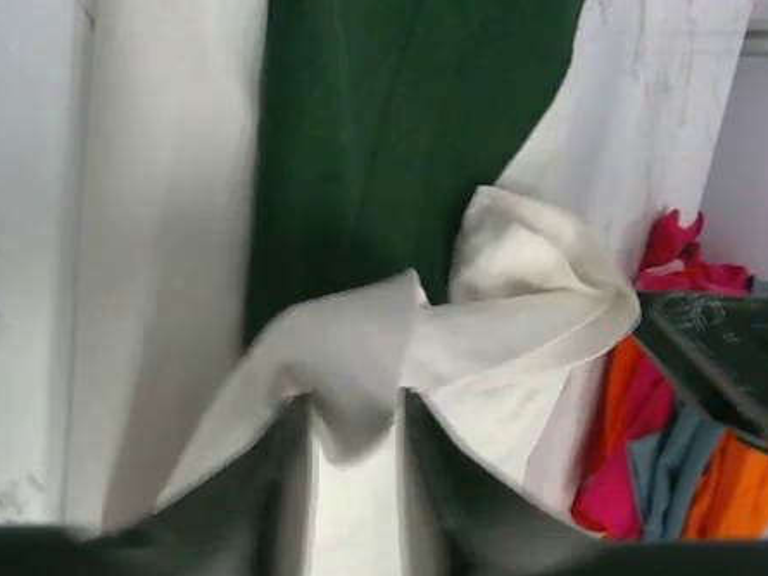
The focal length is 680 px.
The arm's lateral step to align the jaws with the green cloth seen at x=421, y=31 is 2.4 cm right.
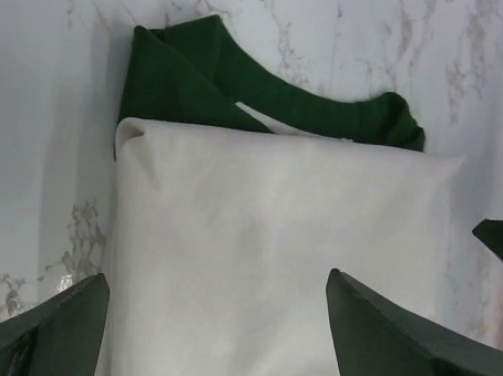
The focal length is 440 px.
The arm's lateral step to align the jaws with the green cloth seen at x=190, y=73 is 1.2 cm left.
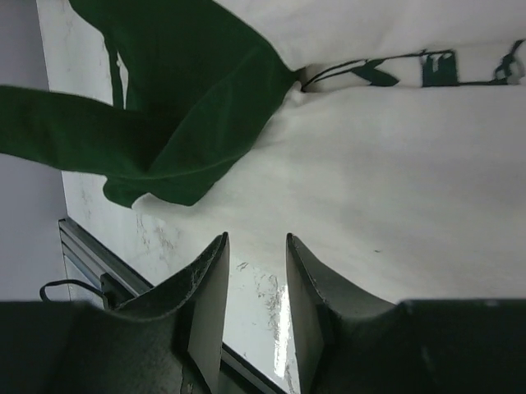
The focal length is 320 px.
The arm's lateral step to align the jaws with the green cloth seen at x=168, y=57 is 7.2 cm left.
